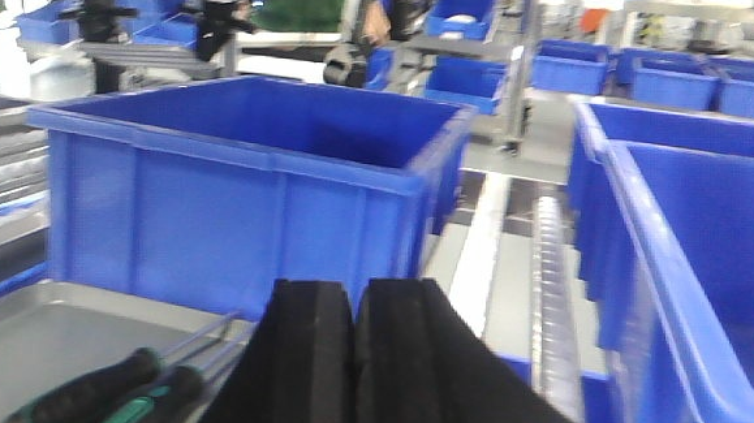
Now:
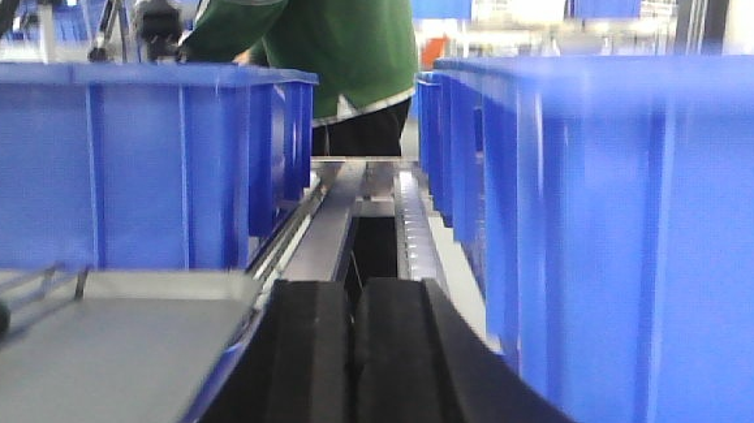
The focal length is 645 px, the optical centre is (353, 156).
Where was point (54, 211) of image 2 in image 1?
[242, 267]
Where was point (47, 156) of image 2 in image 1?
[243, 222]
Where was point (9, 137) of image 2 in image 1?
[214, 201]
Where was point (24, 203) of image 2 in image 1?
[219, 256]
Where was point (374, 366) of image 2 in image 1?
on the gripper
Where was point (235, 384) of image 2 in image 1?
on the gripper
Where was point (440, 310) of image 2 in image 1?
on the gripper
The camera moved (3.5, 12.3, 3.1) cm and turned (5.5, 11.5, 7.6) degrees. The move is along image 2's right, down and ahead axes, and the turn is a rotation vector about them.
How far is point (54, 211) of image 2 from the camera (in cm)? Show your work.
In image 1: (242, 267)
Lens distortion: small
With the camera's turn undone = (242, 267) rotated by (-5.5, -11.5, -7.6) degrees = (120, 364)
Parallax in y = 364 - 211 = 153 px
Pixels from centre = 364 - 156 = 208 px
Depth = (focal length * move down - pixels from centre * move ahead) / parallax = (645 * 12.3 - 208 * 3.1) / 153 = (7933.5 - 644.8) / 153 = 7288.7 / 153 = 47.6 cm
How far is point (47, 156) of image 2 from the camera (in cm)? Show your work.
In image 1: (243, 222)
Lens distortion: small
With the camera's turn undone = (243, 222) rotated by (-5.5, -11.5, -7.6) degrees = (115, 315)
Parallax in y = 315 - 156 = 159 px
Pixels from centre = 315 - 156 = 159 px
Depth = (focal length * move down - pixels from centre * move ahead) / parallax = (645 * 12.3 - 159 * 3.1) / 159 = (7933.5 - 492.9) / 159 = 7440.6 / 159 = 46.8 cm
